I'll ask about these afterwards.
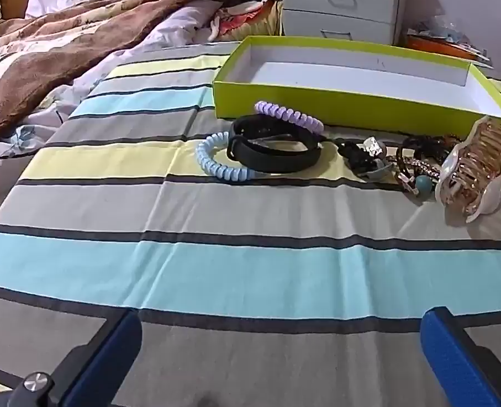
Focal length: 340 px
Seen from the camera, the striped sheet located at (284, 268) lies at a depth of 0.173 meters.
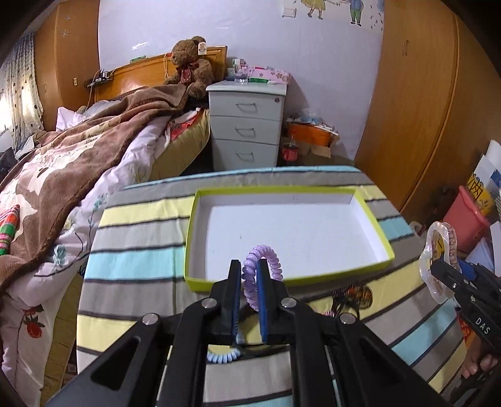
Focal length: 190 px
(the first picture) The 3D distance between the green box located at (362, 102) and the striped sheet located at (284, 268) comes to 0.157 meters.
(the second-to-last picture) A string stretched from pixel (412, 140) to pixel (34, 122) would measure 0.553 meters.
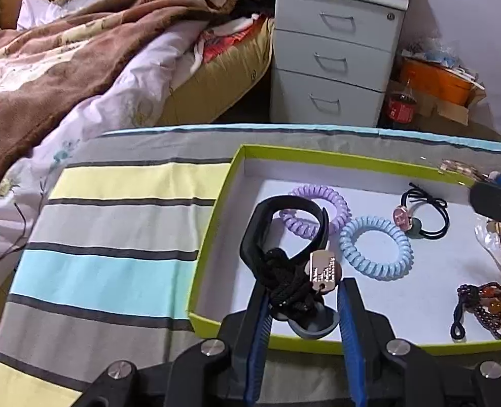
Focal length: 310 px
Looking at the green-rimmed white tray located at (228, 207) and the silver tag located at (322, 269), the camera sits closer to the silver tag.
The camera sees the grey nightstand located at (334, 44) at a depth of 0.828 meters.
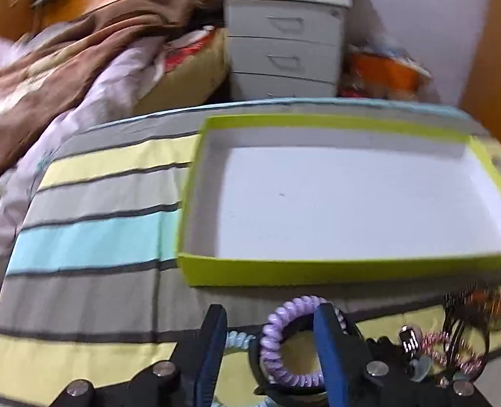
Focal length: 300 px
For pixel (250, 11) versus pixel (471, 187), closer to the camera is pixel (471, 187).
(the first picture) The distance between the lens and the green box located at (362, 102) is 0.253 meters.
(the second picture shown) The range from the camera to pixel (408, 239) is 0.267 meters.
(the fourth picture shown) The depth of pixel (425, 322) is 0.154 meters.
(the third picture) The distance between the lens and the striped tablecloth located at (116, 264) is 0.214 meters.
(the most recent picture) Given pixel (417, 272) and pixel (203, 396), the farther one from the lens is pixel (417, 272).
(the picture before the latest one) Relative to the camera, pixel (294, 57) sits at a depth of 0.911 meters.
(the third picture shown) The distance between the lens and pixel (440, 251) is 0.209 meters.
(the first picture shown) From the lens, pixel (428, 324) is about 0.100 meters away.
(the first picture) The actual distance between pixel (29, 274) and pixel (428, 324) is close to 0.213 meters.
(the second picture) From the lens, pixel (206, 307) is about 0.070 meters away.
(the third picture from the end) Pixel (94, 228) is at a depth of 0.371 meters.
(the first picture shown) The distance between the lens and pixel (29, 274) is 0.176 meters.
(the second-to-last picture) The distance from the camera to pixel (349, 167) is 0.246 meters.
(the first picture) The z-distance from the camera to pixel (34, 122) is 0.478 meters.
